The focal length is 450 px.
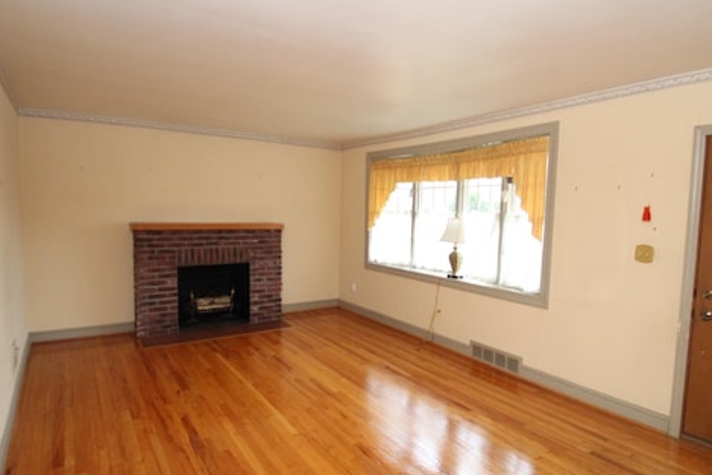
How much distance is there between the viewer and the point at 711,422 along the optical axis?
2.84 metres

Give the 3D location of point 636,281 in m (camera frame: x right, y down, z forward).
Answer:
(2.12, 0.33, 3.23)

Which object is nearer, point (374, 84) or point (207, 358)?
point (374, 84)

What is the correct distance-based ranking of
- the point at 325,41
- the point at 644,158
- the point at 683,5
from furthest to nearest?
the point at 644,158
the point at 325,41
the point at 683,5

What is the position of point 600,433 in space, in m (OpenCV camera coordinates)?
(1.76, 1.41, 3.07)

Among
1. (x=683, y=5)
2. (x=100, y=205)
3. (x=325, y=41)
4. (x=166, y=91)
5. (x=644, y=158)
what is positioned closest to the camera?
(x=683, y=5)

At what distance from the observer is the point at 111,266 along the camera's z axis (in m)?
5.38

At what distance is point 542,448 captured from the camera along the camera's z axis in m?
2.87

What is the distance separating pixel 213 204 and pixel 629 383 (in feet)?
16.3

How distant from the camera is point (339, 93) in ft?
12.4

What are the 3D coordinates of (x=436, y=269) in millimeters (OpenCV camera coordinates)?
(981, 390, 5328)

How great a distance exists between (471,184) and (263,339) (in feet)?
9.70

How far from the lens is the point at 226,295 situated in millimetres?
6023

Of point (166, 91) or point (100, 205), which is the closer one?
point (166, 91)

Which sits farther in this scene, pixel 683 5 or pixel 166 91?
pixel 166 91

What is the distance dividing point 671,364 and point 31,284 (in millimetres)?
6041

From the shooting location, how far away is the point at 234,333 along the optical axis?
18.0ft

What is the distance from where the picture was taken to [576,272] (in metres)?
3.64

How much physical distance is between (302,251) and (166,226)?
1971 mm

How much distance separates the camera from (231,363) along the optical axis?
4.46 metres

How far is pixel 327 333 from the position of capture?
552 cm

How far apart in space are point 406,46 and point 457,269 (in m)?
2.83

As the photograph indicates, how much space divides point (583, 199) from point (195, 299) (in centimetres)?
464
